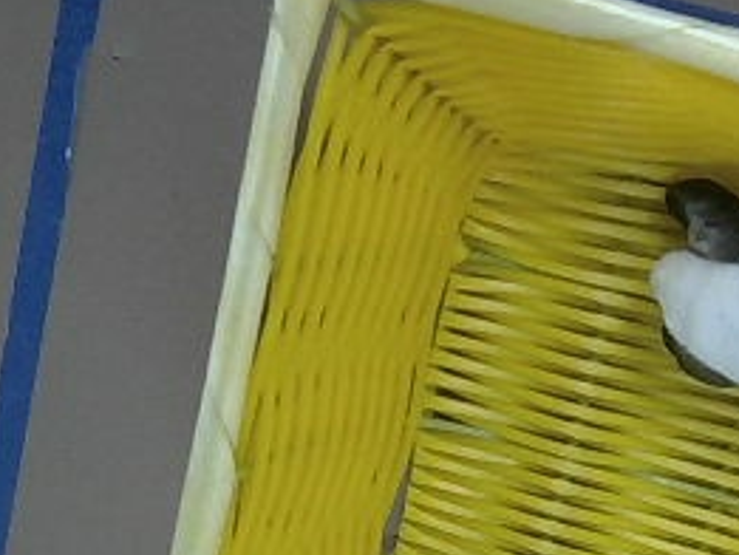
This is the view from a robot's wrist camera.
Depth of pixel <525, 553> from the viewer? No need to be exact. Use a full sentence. From the lens, pixel <525, 553> is about 13 in away.
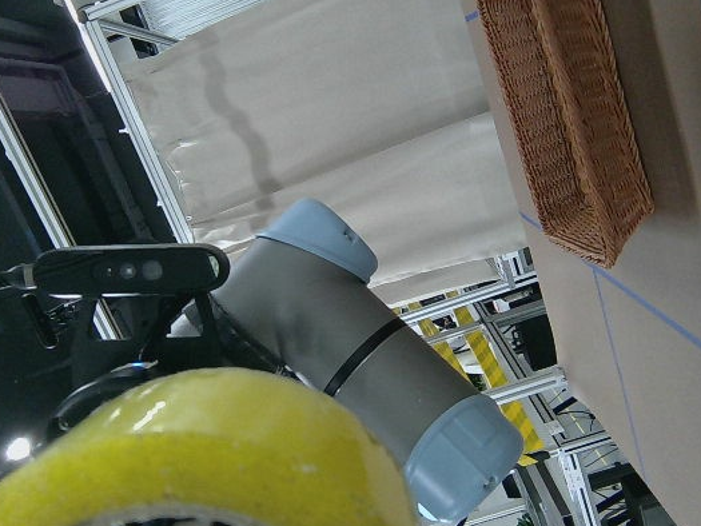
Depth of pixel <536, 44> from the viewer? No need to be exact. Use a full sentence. From the lens, pixel <536, 44> is about 31 in away.
